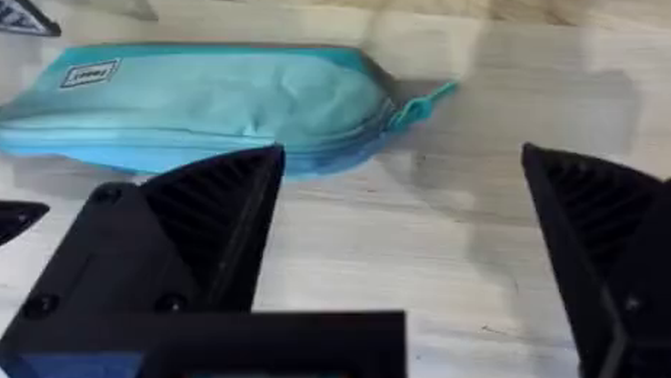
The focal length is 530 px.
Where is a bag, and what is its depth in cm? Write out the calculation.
Pixel: (202, 99)
Endpoints: (5, 102), (429, 114)
Apparent size = sqrt((429 - 5)^2 + (114 - 102)^2) = 424 px
Real size: about 25.1 cm
Depth = focal length * real size / apparent size = 530 * 25.1 / 424 = 31.4 cm
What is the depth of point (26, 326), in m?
0.103
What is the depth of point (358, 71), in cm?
30.8
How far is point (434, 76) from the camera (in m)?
0.351
